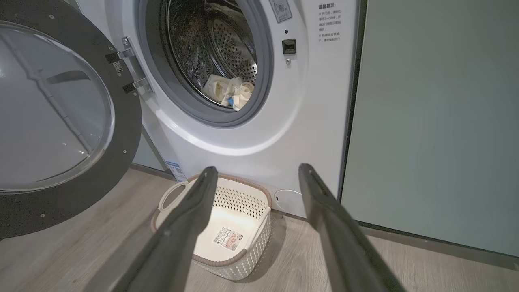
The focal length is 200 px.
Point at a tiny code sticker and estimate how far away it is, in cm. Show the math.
Location: (228, 238)
Endpoints: (217, 233), (239, 243)
Size in the image = √((239 - 217)² + (243 - 233)²) = 24 px
Physical size ≈ 7.5 cm
Depth = focal length · physical size / size in the image = 200 · 7.5 / 24 = 62.5 cm
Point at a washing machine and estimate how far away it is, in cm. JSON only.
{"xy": [116, 62], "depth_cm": 44.4}
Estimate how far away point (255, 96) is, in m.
0.41
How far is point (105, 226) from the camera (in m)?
0.73
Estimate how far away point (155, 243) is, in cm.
6.3
